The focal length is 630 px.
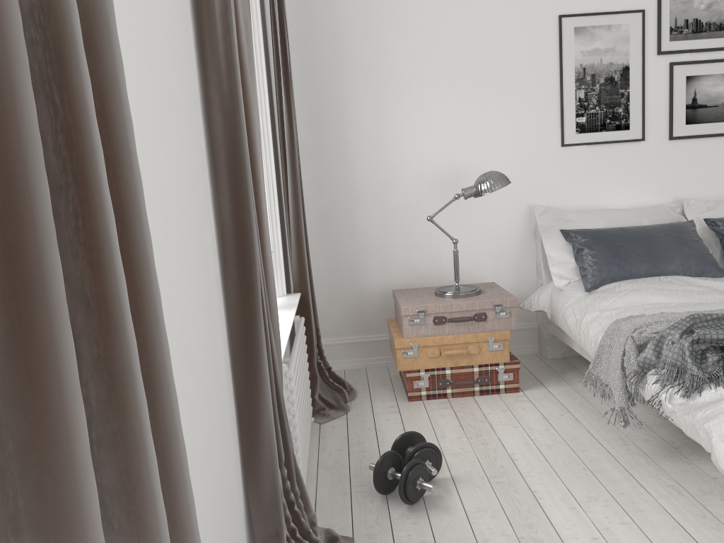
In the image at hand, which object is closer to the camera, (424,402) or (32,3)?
(32,3)

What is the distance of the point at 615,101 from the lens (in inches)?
158

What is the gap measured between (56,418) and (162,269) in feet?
2.69

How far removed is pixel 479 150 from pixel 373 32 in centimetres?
99

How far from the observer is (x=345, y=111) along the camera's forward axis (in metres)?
3.97

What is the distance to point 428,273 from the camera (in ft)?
13.6

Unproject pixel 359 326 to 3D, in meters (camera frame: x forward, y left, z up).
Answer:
(4.19, 0.02, -0.37)

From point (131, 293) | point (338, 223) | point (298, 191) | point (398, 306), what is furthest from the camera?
point (338, 223)

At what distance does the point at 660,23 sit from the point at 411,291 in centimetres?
231

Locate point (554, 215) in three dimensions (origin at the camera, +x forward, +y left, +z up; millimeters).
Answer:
(3948, -1213, 354)

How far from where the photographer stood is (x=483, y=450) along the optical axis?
2880 mm

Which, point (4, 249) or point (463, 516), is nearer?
point (4, 249)

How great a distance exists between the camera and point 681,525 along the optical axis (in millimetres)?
2205

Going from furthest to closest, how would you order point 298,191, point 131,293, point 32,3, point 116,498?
1. point 298,191
2. point 131,293
3. point 116,498
4. point 32,3

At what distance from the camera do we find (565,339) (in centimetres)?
370

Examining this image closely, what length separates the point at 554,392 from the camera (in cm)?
352

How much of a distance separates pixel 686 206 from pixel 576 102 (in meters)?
0.97

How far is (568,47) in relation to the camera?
396 cm

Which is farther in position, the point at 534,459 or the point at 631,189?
the point at 631,189

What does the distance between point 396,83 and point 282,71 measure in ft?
3.06

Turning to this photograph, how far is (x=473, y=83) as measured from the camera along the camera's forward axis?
3972 millimetres

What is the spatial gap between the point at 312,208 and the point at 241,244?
7.95ft

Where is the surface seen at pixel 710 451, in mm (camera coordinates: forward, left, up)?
(2042, -1134, -586)
